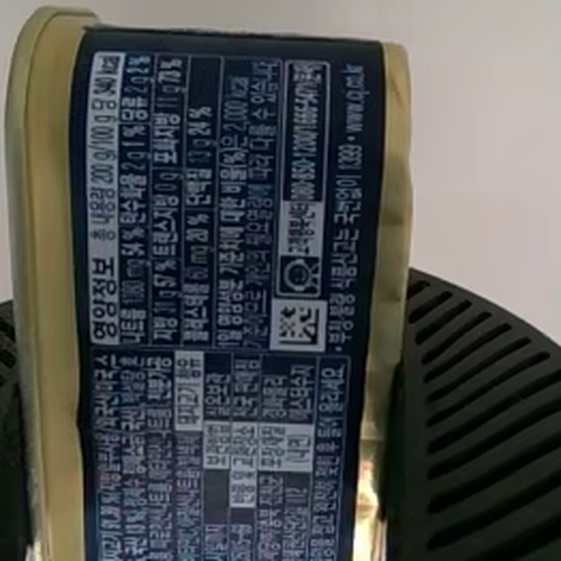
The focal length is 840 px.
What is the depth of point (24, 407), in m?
0.107
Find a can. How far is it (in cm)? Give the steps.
Position in the image: (210, 187)
Edges: (18, 329), (401, 329)
Apparent span = 401 - 18 = 383 px
Real span ≈ 4.8 cm
Distance = focal length · real span / apparent span = 840 · 4.8 / 383 = 10.5 cm
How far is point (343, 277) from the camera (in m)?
0.103
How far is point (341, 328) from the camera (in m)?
0.105
